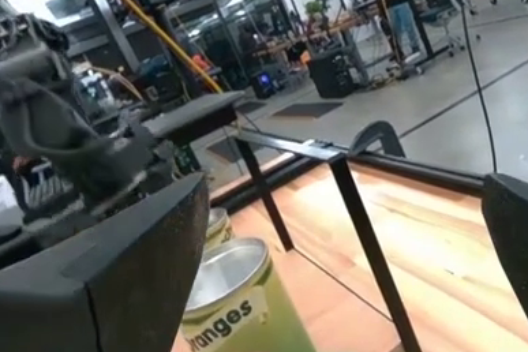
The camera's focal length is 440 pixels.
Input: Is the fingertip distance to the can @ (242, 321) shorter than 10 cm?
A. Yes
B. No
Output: B
